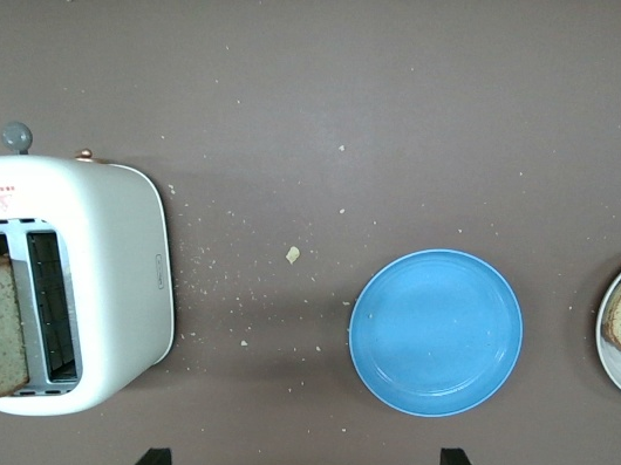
> If one sentence says the white toaster is not left of centre and another says the white toaster is not right of centre, which sentence is correct, the first or the second?
The second.
> If this photo were printed on thin paper and viewed from the front, which side would the white toaster be on, right or left?
Left.
